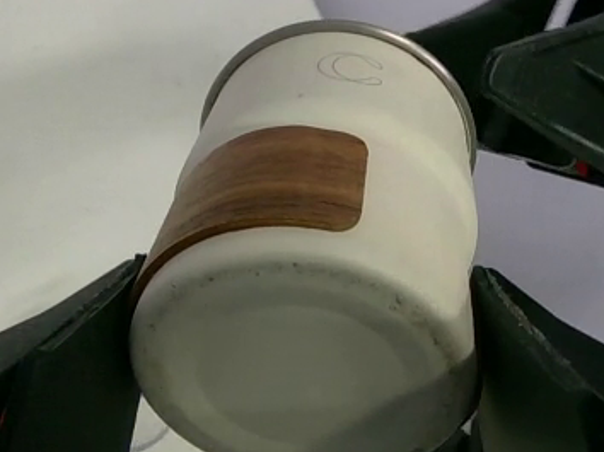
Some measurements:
Estimate the distance from the camera to pixel (294, 4).
A: 1.507 meters
B: 0.808 meters
B: 0.808 meters
Estimate the distance from the camera to pixel (545, 220).
A: 0.826 meters
B: 0.450 meters
A: 0.826 meters
Estimate the distance from the camera to the brown-and-cream cup at (307, 297).
A: 0.013 meters
B: 0.052 meters
C: 0.026 meters
D: 0.106 meters
D: 0.106 meters
Estimate the distance from the camera to pixel (265, 98).
A: 0.067 meters
B: 0.097 meters
C: 0.141 meters
C: 0.141 meters
Estimate the distance from the camera to pixel (529, 372).
A: 0.211 meters
B: 0.100 meters
B: 0.100 meters
Estimate the distance from the camera to pixel (256, 362).
A: 0.046 meters
B: 0.115 meters
C: 0.181 meters
D: 0.072 meters
B: 0.115 meters
the depth at pixel (463, 301)?
A: 0.269 meters
B: 0.176 meters
C: 0.115 meters
C: 0.115 meters
